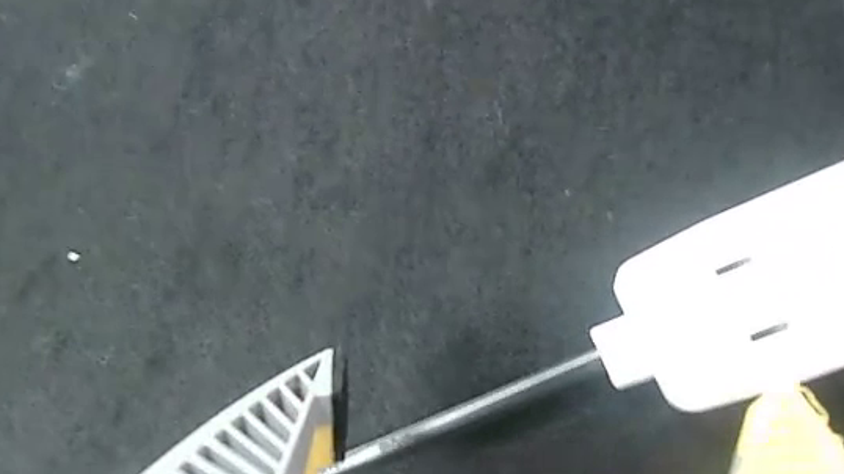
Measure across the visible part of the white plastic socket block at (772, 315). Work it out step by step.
Physical size ≈ 3.0 cm
Endpoints: (728, 210), (800, 381)
Size in the image = √((800 - 728)² + (381 - 210)²) = 186 px
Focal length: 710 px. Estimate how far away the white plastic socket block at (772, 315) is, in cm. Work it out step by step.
Depth = focal length × physical size / size in the image = 710 × 3.0 / 186 = 11.5 cm
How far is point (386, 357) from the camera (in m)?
0.150
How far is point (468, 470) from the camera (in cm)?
14.2
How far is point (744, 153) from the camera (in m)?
0.140
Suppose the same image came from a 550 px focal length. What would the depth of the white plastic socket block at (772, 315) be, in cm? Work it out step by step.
Depth = focal length × physical size / size in the image = 550 × 3.0 / 186 = 8.9 cm
